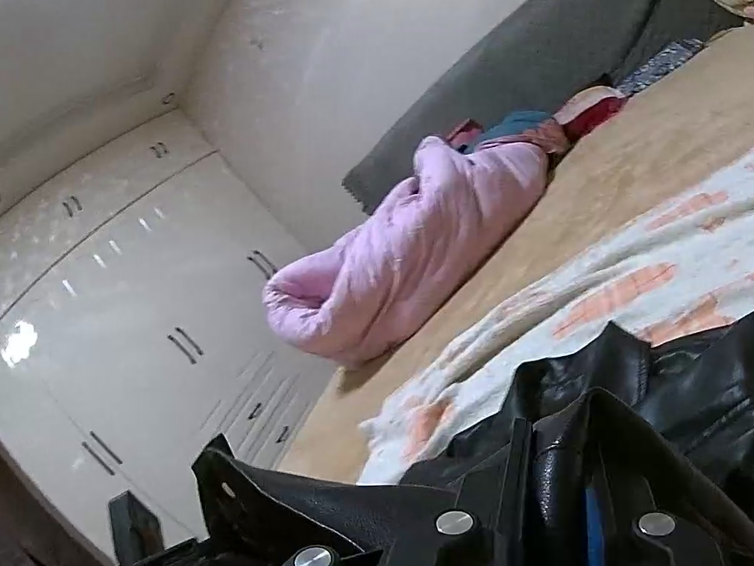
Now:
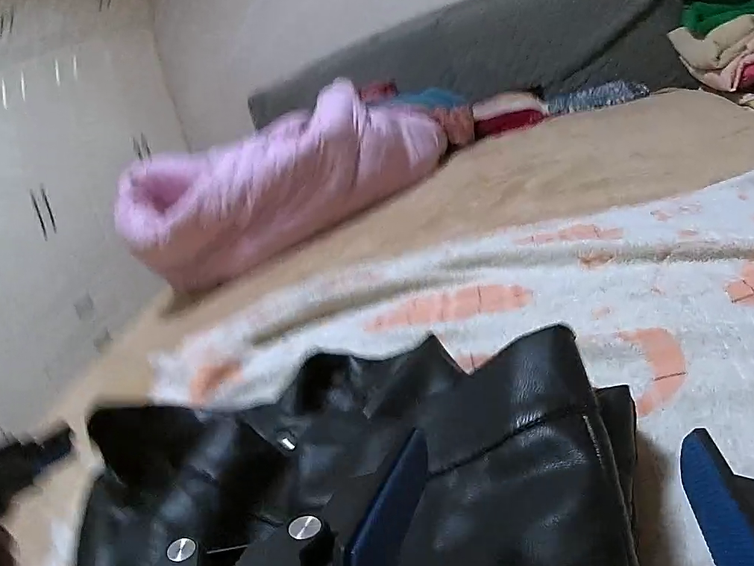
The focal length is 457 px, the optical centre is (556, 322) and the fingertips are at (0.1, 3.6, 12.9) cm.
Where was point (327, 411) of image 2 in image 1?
[546, 405]
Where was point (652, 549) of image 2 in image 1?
out of view
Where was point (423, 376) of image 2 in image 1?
[617, 355]
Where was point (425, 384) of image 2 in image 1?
[621, 361]
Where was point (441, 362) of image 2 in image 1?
[626, 340]
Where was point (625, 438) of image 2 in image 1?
out of view
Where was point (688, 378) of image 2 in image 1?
out of view
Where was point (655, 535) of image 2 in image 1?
out of view
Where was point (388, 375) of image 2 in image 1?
[588, 363]
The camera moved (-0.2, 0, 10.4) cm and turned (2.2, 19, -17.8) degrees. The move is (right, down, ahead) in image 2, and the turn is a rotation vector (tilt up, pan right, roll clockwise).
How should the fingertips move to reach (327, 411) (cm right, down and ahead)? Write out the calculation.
In image 1: (546, 405)
Lens distortion: too large to triangulate
Estimated depth ≈ 30.5 cm
Right of the camera ≈ -17.0 cm
Down from the camera ≈ 6.6 cm
From the fingertips = (right, down, depth) - fingertips = (-17.0, 6.6, 30.5) - (0.1, 3.6, 12.9) = (-17.1, 3.0, 17.6) cm
Would closing now pinch that exact spot? no
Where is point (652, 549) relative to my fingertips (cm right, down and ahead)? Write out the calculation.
In image 1: out of view, so can't triangulate
Estimated depth ≈ 18.7 cm
Right of the camera ≈ 4.4 cm
Down from the camera ≈ 10.4 cm
From the fingertips = (right, down, depth) - fingertips = (4.4, 10.4, 18.7) - (0.1, 3.6, 12.9) = (4.3, 6.8, 5.8) cm
Would closing now pinch that exact spot? no
